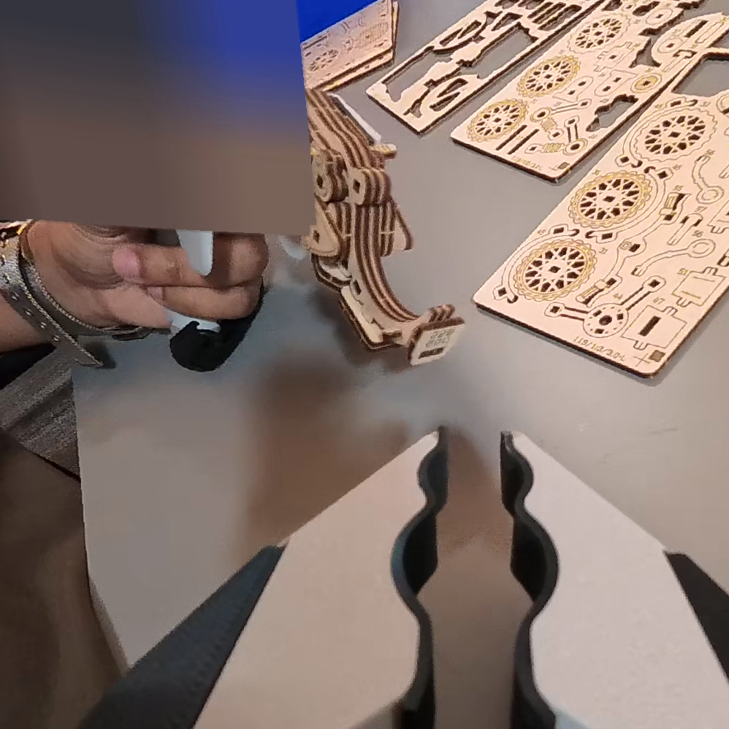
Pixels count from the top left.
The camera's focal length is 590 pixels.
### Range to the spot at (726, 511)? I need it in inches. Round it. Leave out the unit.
6

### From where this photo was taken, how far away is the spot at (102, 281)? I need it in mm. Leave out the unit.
315

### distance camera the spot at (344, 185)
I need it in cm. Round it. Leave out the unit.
19

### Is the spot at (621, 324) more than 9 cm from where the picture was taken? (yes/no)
yes

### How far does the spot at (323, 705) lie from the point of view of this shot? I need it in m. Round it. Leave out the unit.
0.06

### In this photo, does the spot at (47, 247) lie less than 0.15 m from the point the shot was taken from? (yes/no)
no

